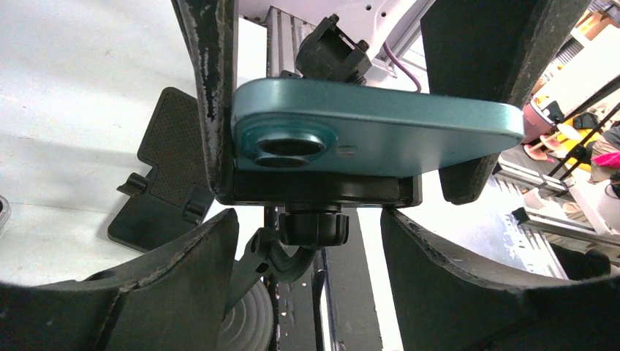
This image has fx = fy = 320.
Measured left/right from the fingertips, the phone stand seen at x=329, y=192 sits 0.008m to the right.
